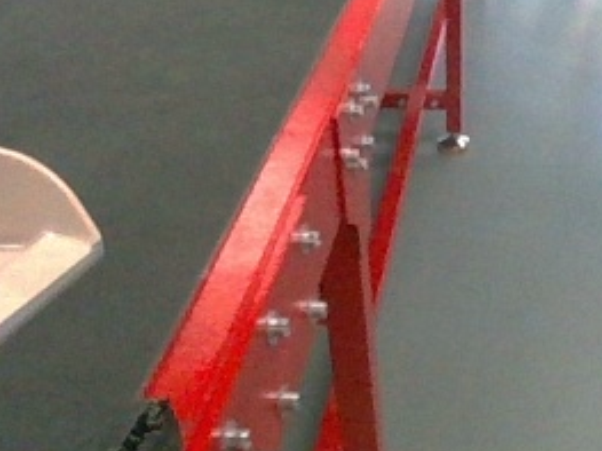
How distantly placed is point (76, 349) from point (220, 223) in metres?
0.13

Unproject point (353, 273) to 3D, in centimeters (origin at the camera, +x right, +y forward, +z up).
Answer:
(5.0, 85.6, -4.4)

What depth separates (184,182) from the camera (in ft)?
2.09

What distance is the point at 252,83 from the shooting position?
77.1 cm

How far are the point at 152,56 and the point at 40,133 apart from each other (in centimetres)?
15.9

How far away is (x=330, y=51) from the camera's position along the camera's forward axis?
0.79 m

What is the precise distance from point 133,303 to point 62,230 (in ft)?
0.63

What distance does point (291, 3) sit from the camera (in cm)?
93.6

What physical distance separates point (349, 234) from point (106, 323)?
351 mm

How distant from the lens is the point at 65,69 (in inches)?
32.54

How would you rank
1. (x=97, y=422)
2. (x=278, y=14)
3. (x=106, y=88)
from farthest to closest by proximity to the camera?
(x=278, y=14), (x=106, y=88), (x=97, y=422)

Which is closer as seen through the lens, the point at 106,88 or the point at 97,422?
the point at 97,422

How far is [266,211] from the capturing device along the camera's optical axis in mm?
563

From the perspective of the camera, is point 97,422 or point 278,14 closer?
point 97,422

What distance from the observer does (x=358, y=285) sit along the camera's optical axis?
873 millimetres

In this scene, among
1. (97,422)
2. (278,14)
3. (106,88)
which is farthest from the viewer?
(278,14)

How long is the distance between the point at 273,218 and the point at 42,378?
0.514 feet

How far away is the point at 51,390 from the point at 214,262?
11.3 cm

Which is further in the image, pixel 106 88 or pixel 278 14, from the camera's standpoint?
pixel 278 14

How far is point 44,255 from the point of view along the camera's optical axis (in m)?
0.32

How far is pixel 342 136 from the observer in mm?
699

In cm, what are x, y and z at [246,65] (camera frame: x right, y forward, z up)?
(-4.4, 80.6, 13.8)

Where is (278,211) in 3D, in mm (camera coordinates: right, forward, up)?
(-12, 561, 8)
